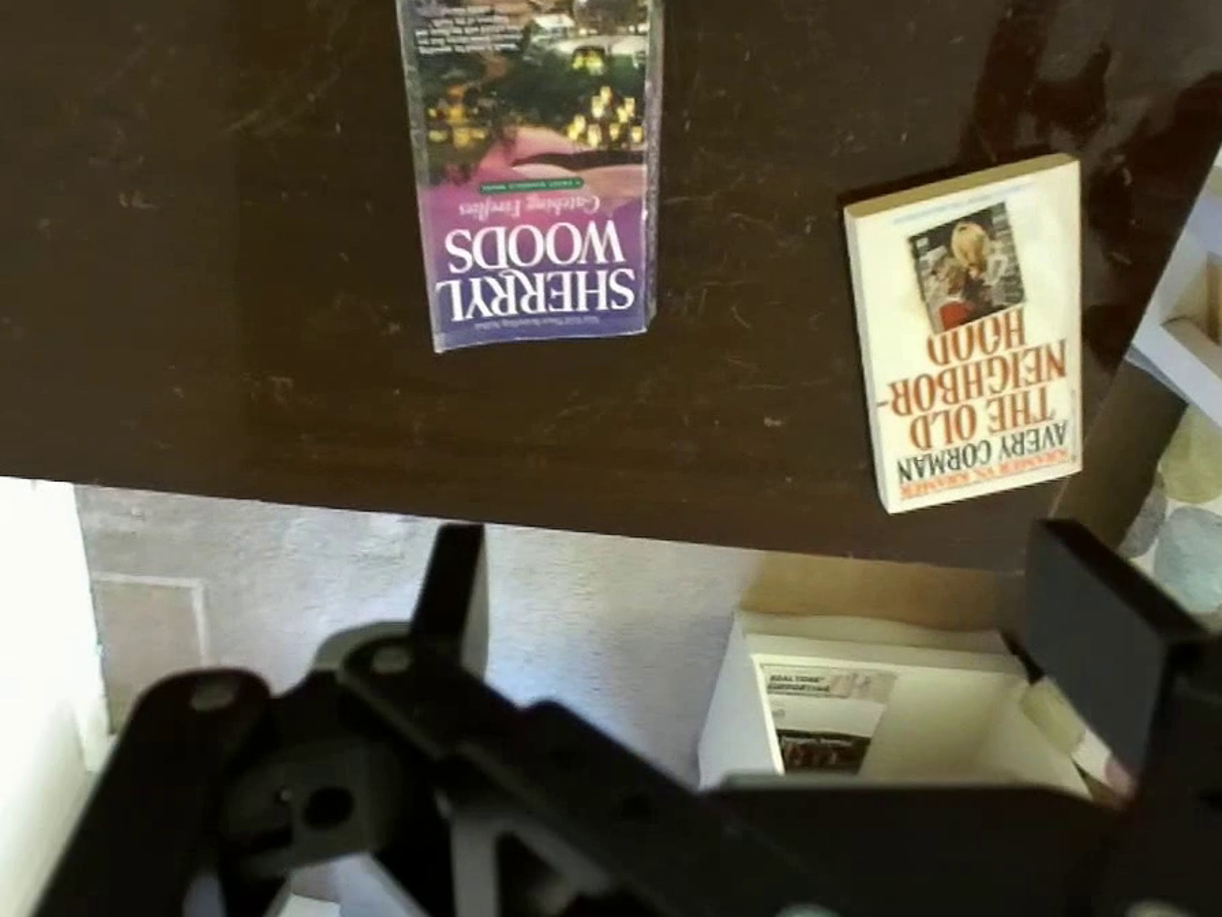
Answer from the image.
the Old Neighborhood near (966, 345) est. width (inches): 4.4
range to the Old Neighborhood near (966, 345) (inches): 20.2
